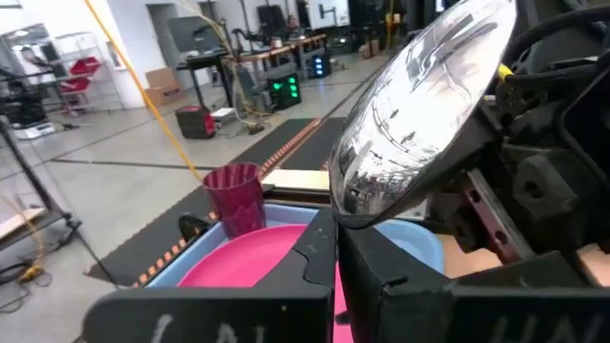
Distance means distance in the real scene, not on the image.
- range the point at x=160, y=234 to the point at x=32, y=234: 1.09 meters
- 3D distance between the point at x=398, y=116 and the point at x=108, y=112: 7.35 meters
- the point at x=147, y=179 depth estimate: 3.21 meters
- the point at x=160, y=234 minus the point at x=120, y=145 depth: -2.33 meters
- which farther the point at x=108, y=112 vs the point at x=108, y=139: the point at x=108, y=112
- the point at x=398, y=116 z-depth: 0.09 meters
